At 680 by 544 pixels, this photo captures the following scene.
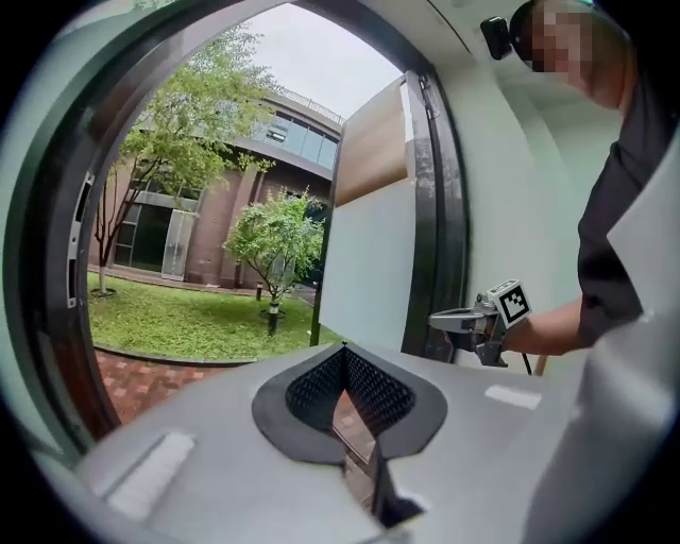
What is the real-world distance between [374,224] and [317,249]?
8.911 ft

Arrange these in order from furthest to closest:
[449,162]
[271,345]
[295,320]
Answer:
[295,320]
[271,345]
[449,162]

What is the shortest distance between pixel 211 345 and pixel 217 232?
211.78 inches

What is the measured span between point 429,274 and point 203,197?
768.5 centimetres

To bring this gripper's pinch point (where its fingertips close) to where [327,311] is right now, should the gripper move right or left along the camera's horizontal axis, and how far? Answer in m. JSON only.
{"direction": "left", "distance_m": 0.104}

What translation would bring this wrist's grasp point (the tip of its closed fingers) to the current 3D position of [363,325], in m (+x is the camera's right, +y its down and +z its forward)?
(0.094, 0.225, 0.638)

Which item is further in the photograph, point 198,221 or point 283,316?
point 198,221

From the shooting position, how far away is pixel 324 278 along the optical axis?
107.4 cm

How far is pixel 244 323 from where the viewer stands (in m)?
2.57

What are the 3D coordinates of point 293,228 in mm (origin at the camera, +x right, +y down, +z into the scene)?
(-915, -735, 2876)

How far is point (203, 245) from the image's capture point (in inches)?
195.77

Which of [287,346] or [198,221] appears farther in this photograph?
[198,221]

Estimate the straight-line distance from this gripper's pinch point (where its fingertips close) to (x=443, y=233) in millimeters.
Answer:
558

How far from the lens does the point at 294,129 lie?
6.85 metres

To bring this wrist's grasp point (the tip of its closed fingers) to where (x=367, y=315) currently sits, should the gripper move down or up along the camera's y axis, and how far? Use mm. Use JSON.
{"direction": "down", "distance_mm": 170}

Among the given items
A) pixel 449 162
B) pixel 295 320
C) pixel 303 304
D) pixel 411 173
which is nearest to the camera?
pixel 449 162

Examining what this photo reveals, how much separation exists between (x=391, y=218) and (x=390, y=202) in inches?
3.27

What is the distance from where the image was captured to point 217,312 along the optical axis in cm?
273.5

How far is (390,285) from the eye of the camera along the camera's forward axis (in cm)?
66.3

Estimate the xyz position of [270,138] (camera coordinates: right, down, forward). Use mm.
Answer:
(-3569, -6406, 6234)

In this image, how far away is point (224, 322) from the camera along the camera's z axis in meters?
2.40

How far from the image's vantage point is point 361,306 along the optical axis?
0.78 metres

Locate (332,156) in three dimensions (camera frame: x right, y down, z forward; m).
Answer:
(-0.623, -6.450, 8.158)

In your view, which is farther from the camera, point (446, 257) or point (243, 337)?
point (243, 337)

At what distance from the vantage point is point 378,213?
0.76 meters

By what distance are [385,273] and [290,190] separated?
7.42 metres

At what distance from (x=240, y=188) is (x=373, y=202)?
682.4cm
